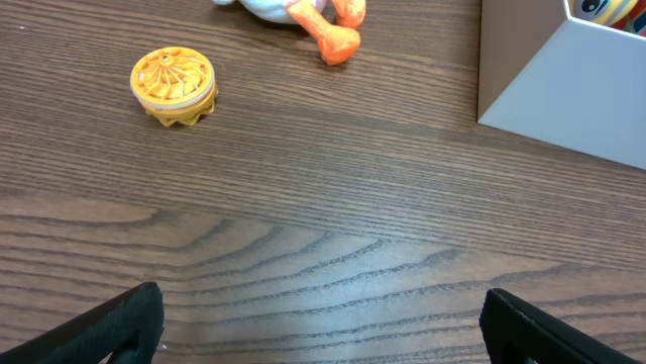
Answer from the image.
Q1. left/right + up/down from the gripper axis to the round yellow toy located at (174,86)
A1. It's 9 cm left and 4 cm up.

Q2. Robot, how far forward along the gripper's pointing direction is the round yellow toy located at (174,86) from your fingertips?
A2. Roughly 14 cm.

